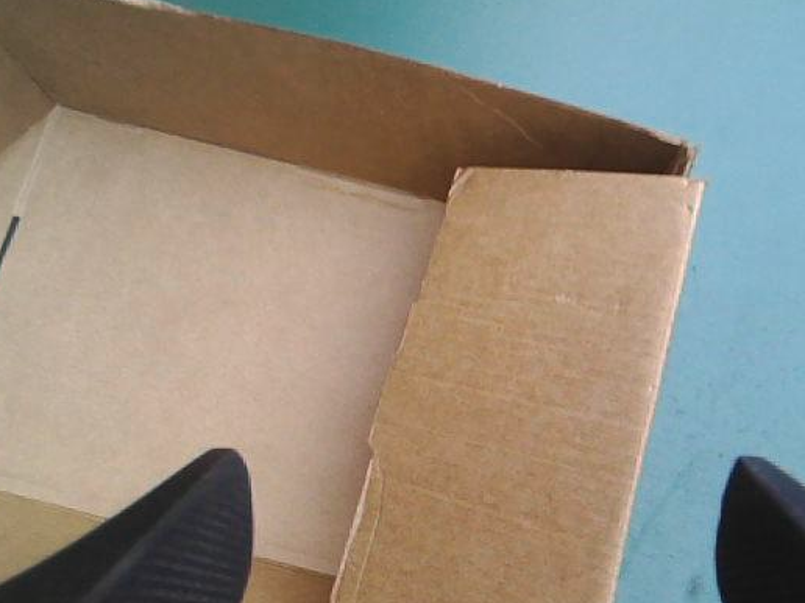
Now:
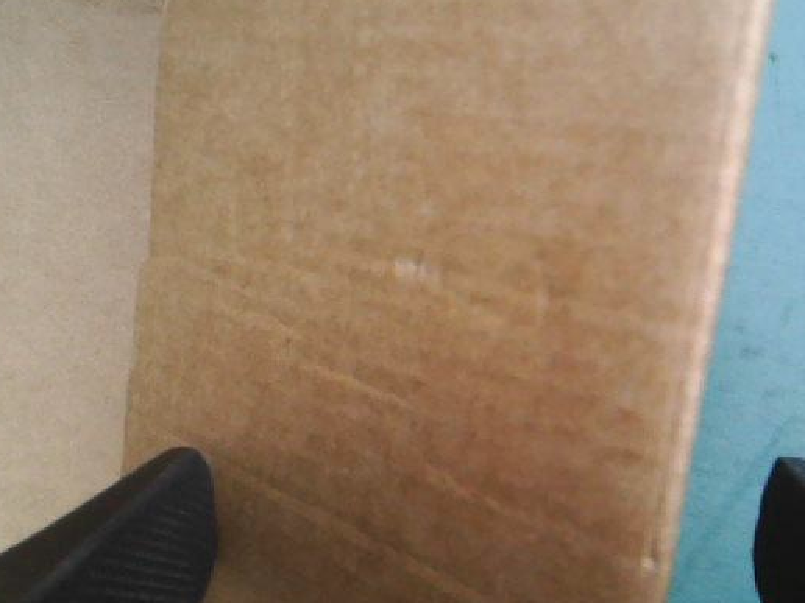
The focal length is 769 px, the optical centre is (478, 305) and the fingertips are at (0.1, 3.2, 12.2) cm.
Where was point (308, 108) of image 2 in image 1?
[522, 242]
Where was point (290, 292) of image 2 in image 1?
[502, 309]
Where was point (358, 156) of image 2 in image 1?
[544, 259]
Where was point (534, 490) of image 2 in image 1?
[610, 371]
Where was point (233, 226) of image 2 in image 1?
[475, 285]
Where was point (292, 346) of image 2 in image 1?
[501, 330]
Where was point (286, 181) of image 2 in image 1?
[507, 268]
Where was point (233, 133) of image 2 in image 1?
[481, 250]
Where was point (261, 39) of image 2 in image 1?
[502, 216]
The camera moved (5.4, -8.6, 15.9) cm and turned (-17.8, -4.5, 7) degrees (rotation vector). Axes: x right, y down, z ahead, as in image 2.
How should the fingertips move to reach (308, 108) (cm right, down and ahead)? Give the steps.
In image 1: (522, 242)
Lens distortion: small
With the camera's turn undone = (522, 242) rotated by (17.8, 4.5, -7) degrees = (565, -24)
Parallax in x = 565 - 308 = 257 px
Pixels from centre = 565 - 478 = 87 px
Depth = (focal length · move right - pixels from centre · move ahead) / parallax = (769 · 5.4 - 87 · 15.9) / 257 = (4152.6 - 1383.3) / 257 = 2769.3 / 257 = 10.8 cm
Right of the camera = (x - centre x) · depth / focal length = (308 - 478) · 10.8 / 769 = -2.4 cm
Down from the camera = (y - centre y) · depth / focal length = (108 - 305) · 10.8 / 769 = -2.8 cm
From the fingertips = (right, down, depth) - fingertips = (-2.4, -2.8, 10.8) - (0.1, 3.2, 12.2) = (-2.5, -6.0, -1.4) cm
Between the fingers? no
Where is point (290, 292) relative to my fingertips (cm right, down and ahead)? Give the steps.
In image 1: (502, 309)
Lens distortion: small
With the camera's turn undone = (502, 309) rotated by (17.8, 4.5, -7) degrees = (551, 55)
Parallax in x = 551 - 290 = 261 px
Pixels from centre = 551 - 478 = 73 px
Depth = (focal length · move right - pixels from centre · move ahead) / parallax = (769 · 5.4 - 73 · 15.9) / 261 = (4152.6 - 1160.7) / 261 = 2991.9 / 261 = 11.5 cm
Right of the camera = (x - centre x) · depth / focal length = (290 - 478) · 11.5 / 769 = -2.8 cm
Down from the camera = (y - centre y) · depth / focal length = (292 - 305) · 11.5 / 769 = -0.2 cm
From the fingertips = (right, down, depth) - fingertips = (-2.8, -0.2, 11.5) - (0.1, 3.2, 12.2) = (-2.9, -3.4, -0.7) cm
Between the fingers? no
